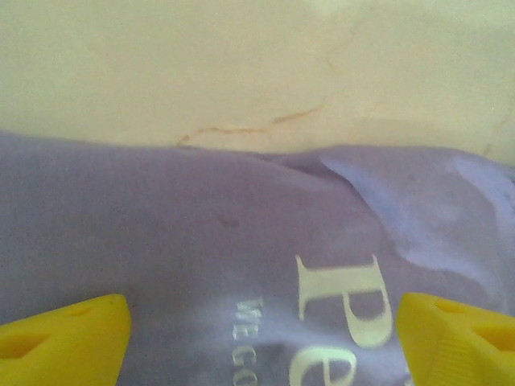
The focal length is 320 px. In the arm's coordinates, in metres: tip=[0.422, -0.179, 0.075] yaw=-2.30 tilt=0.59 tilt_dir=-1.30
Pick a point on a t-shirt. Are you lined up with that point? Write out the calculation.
T-shirt: pixel (263, 268)
Where the gripper would land: (242, 291)
Error right in the picture ≈ 0.009 m
Error up in the picture ≈ 0.007 m
Picture right, in the arm's axes = (cos(yaw), sin(yaw)) = (cos(-2.30), sin(-2.30)) = (-0.666, -0.746)
Picture up, in the arm's axes = (-sin(yaw), cos(yaw)) = (0.746, -0.666)
Move = error right * picture right + error up * picture up = 0.009 * (-0.666, -0.746) + 0.007 * (0.746, -0.666) = (-0.001, -0.011) m
New position = tip + move = (0.422, -0.179) + (-0.001, -0.011) = (0.421, -0.190) m
Length of the move = sqrt((-0.001)^2 + (-0.011)^2) = 0.011 m
Lined up (within 0.02 m)? 0.011 < 0.02, so yes
